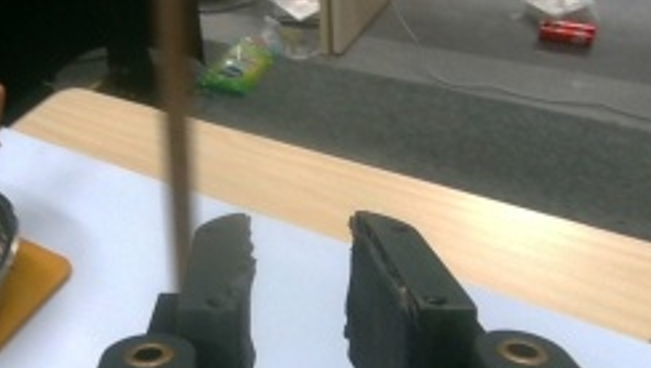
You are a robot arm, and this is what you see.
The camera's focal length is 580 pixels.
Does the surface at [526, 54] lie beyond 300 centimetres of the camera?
no

